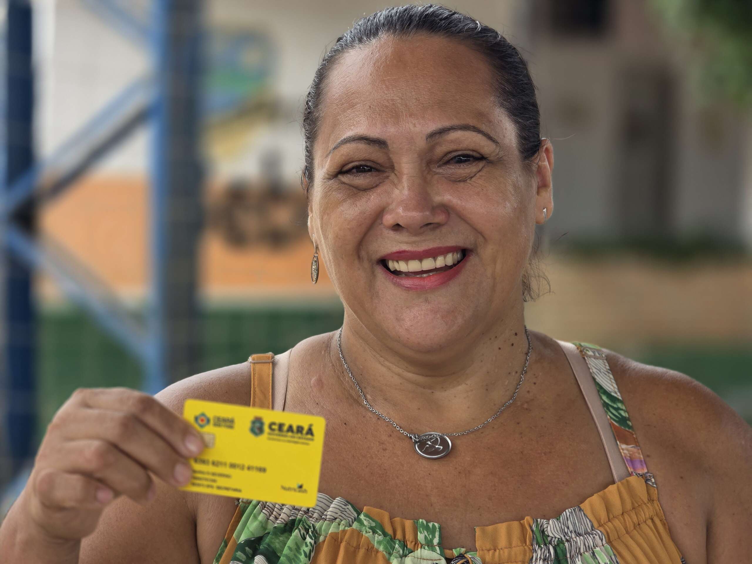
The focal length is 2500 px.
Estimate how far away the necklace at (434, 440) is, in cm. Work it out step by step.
Edge pixels: (336, 346), (532, 346)
Actual size ≈ 12.9 cm
Size in the image = 532 - 336 = 196 px
Distance = focal length × actual size / size in the image = 2500 × 12.9 / 196 = 164.5 cm
